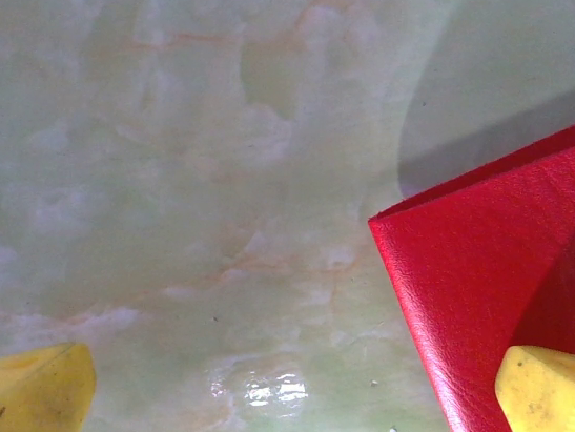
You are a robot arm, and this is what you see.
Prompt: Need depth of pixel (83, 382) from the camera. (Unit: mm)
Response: 93mm.

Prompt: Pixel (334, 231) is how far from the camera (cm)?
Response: 10cm.

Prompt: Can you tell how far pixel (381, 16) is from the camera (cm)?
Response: 10cm.

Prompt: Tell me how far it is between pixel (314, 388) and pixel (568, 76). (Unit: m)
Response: 0.10m.

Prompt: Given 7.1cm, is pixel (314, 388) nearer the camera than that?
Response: No.

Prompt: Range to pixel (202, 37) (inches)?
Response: 4in.

